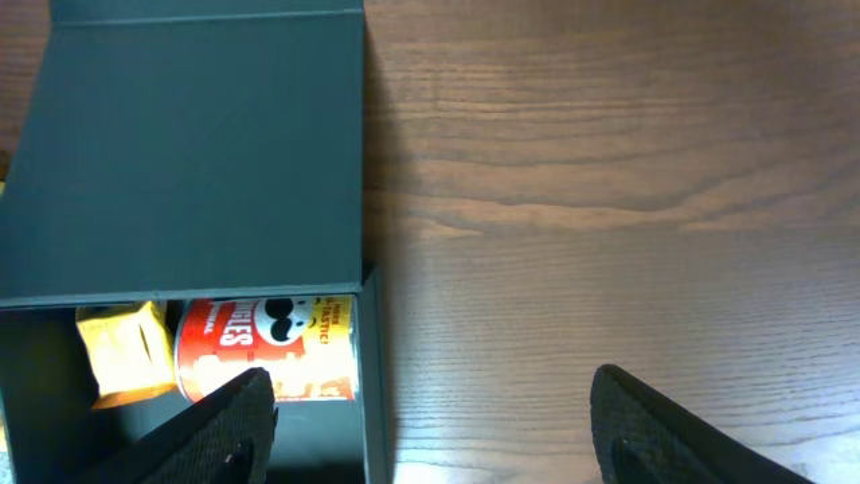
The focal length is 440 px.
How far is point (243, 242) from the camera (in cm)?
22.7
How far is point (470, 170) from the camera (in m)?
0.30
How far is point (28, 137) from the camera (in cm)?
25.1
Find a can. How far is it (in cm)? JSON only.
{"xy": [285, 335], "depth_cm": 23.8}
